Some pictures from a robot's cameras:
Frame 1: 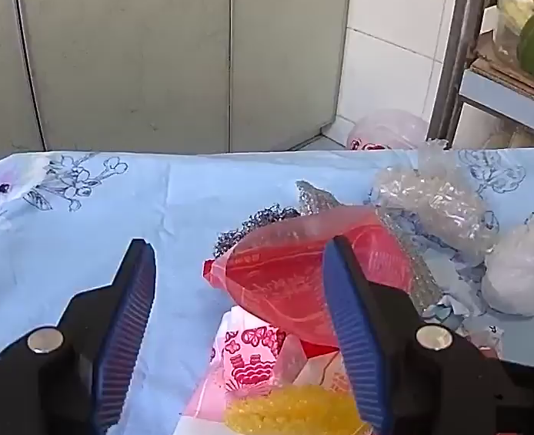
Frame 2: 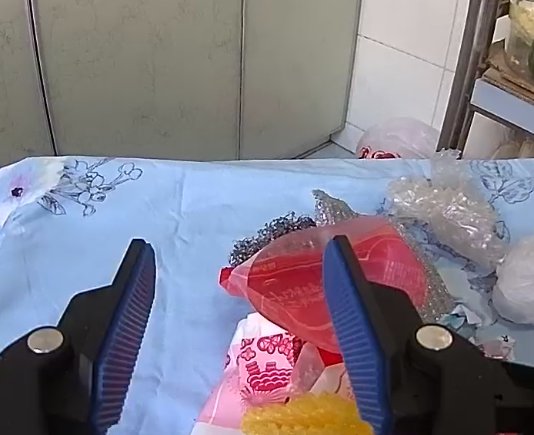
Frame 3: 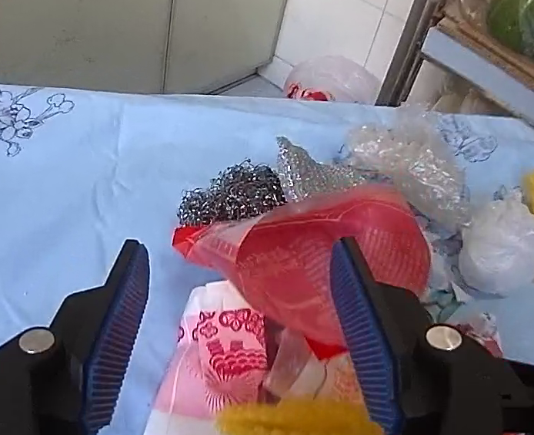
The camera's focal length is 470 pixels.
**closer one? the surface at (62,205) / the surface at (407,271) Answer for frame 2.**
That would be the surface at (407,271).

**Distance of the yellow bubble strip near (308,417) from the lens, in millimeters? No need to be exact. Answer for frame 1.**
I'd say 161 mm.

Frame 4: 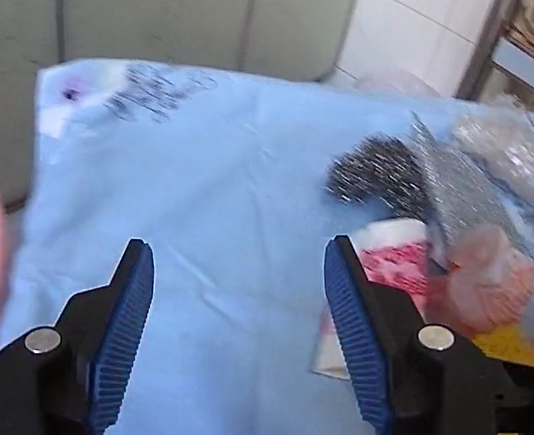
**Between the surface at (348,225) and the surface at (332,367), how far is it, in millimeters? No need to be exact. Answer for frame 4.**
Just about 97 mm.

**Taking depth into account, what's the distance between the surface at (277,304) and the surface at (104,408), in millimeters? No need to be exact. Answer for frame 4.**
~172 mm

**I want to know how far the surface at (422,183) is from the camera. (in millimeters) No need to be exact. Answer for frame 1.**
Around 331 mm.

